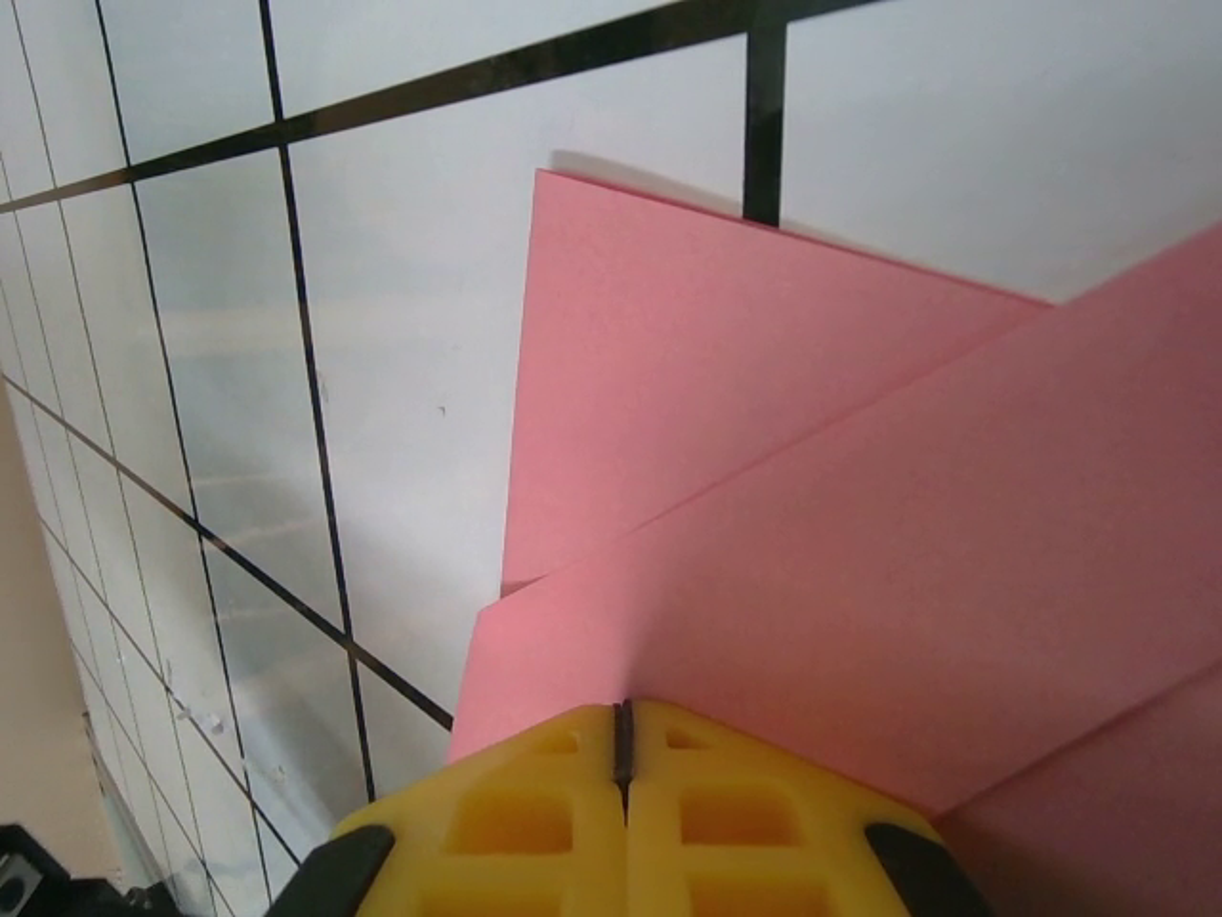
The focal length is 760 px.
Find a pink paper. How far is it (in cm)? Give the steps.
Location: (974, 568)
Endpoints: (809, 437), (990, 784)
Size in the image = sqrt((990 - 809)^2 + (784 - 437)^2) = 391 px
Physical size: about 3.3 cm
Distance = focal length * physical size / size in the image = 760 * 3.3 / 391 = 6.4 cm
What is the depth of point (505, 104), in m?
0.087
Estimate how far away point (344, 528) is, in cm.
14.7
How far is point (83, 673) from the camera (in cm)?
56.0
